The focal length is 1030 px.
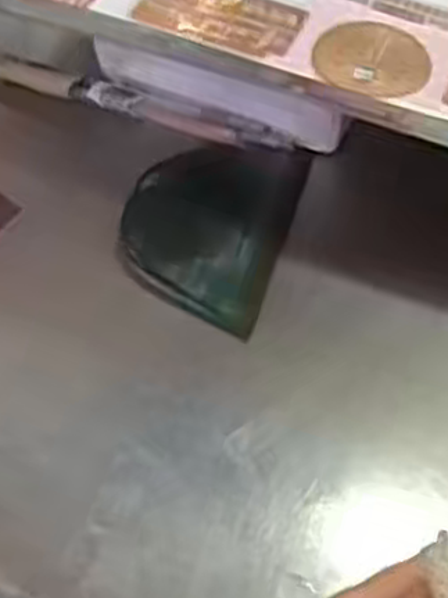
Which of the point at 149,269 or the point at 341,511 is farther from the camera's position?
the point at 149,269

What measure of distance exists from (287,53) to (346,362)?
0.110 m

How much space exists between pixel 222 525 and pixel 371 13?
0.188 m

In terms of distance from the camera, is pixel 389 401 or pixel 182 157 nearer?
pixel 389 401

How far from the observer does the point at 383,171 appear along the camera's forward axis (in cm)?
39.1

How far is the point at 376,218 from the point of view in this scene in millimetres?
383

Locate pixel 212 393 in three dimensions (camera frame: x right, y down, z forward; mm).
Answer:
(-4, 32, 345)

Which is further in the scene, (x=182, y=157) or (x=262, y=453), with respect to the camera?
(x=182, y=157)

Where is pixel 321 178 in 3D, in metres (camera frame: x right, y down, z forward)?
(0.037, -0.046, 0.393)

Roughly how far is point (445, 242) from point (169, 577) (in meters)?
0.158

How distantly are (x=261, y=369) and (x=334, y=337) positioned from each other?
1.14 inches

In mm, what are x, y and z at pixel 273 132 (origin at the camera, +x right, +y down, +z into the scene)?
(19, -64, 398)

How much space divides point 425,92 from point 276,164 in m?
0.070

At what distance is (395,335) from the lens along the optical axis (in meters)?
0.357

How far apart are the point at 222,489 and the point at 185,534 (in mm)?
19

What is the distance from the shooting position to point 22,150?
408 mm

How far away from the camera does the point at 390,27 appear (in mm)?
366

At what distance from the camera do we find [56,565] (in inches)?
12.36

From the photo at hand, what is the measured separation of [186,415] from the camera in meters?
0.340

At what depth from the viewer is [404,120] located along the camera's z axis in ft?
1.057

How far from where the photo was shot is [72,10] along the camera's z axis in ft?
1.234
